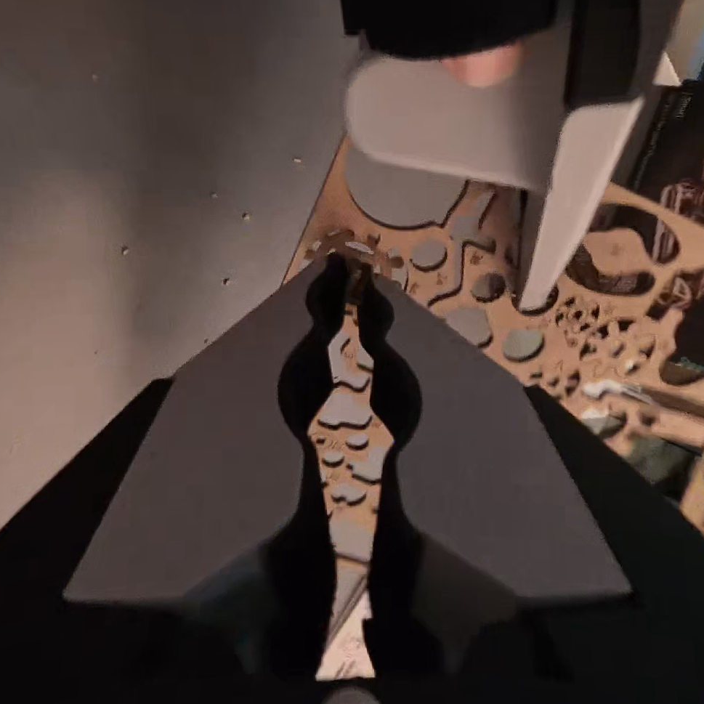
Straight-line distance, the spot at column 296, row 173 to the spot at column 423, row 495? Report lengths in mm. 169
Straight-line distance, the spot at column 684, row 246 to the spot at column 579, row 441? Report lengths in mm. 94
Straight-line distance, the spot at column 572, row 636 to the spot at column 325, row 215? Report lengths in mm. 121
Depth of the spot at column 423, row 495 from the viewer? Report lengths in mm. 77
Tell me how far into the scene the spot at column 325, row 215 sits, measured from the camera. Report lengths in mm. 158
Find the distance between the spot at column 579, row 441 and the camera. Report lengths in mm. 84
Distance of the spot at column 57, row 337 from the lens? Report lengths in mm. 180
